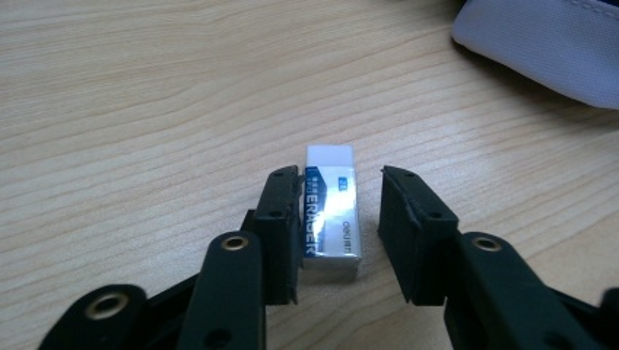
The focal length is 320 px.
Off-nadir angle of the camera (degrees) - 32°
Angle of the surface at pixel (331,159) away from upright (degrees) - 86°
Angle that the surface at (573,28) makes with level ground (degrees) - 77°
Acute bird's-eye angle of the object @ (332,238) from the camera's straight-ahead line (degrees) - 2°
